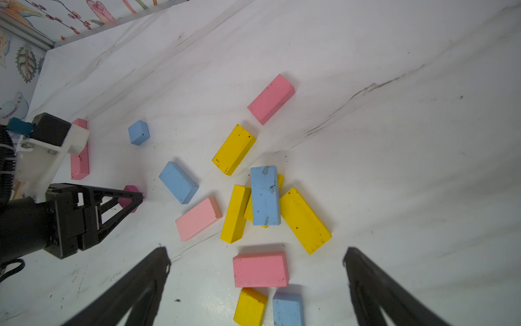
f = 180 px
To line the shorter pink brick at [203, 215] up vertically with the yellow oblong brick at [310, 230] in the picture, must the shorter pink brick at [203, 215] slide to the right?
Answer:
yes
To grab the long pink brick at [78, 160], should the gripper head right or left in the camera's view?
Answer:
left
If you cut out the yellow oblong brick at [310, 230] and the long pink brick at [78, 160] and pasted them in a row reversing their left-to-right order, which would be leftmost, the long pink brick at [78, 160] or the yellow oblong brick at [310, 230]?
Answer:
the yellow oblong brick
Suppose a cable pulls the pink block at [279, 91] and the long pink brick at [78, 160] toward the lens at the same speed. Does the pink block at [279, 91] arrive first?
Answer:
yes
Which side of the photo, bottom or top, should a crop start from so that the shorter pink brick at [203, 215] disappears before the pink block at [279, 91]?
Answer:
bottom
